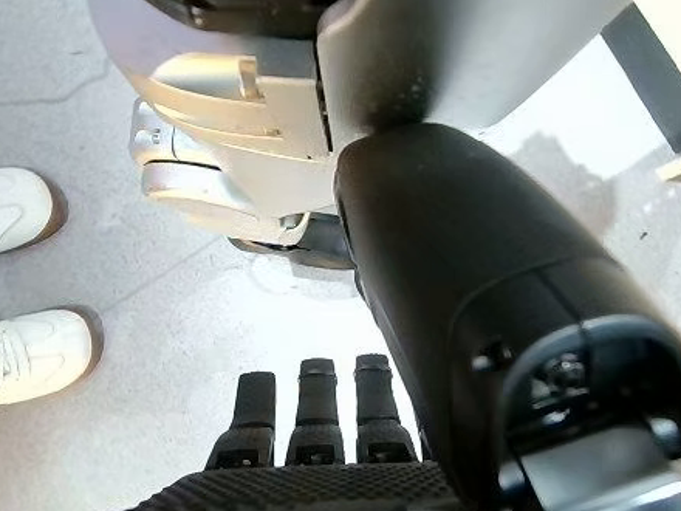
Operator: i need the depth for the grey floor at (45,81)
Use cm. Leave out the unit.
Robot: 77.1
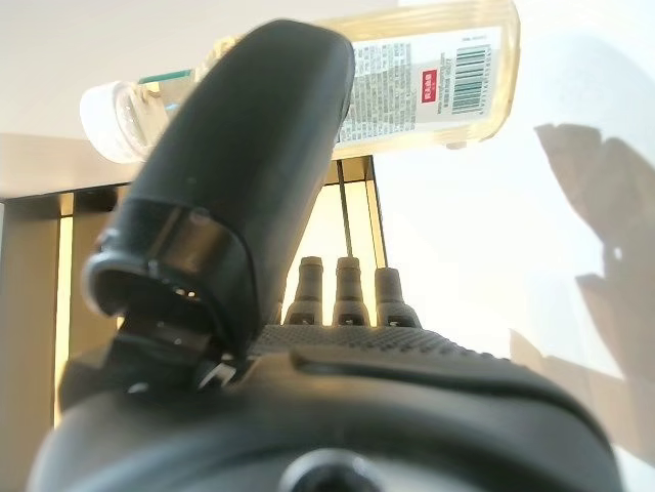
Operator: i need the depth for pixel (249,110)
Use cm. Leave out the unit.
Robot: 6.0
